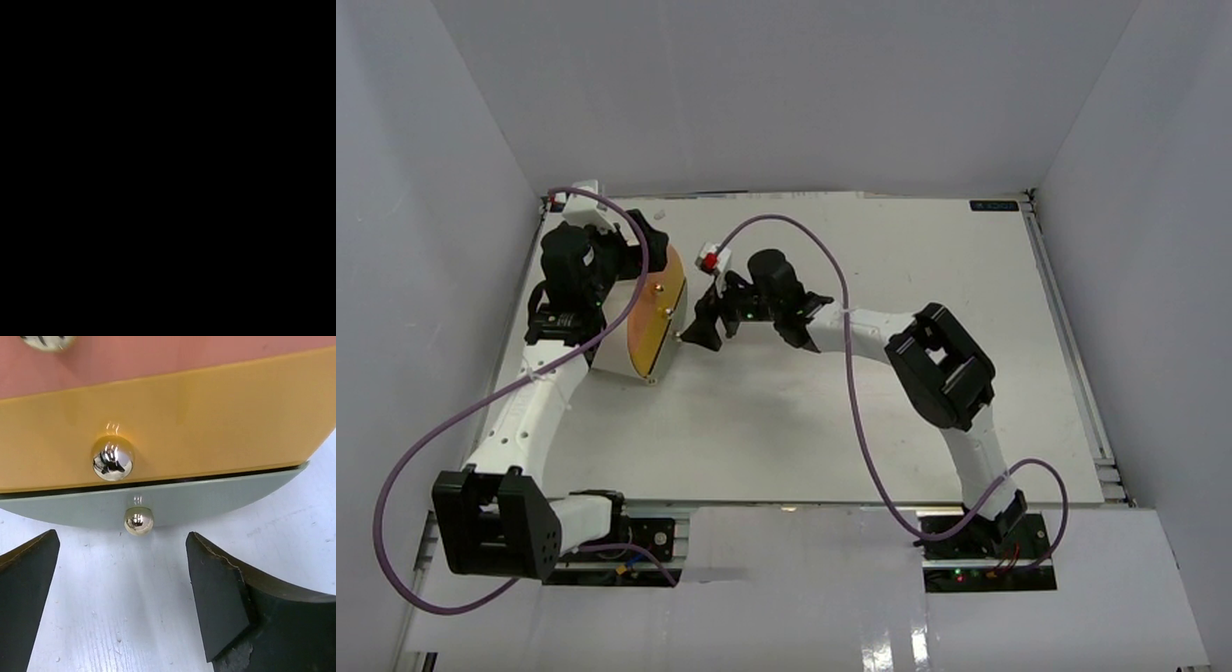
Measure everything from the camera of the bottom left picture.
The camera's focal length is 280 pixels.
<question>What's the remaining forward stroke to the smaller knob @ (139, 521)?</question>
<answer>Looks like 0.9 inches.</answer>
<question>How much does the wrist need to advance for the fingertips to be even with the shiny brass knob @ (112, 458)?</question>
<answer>Roughly 0.3 inches ahead of the tips.</answer>
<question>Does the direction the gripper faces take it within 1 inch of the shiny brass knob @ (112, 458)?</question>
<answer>no</answer>
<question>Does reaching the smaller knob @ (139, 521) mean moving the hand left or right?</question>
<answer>Right, I think.</answer>
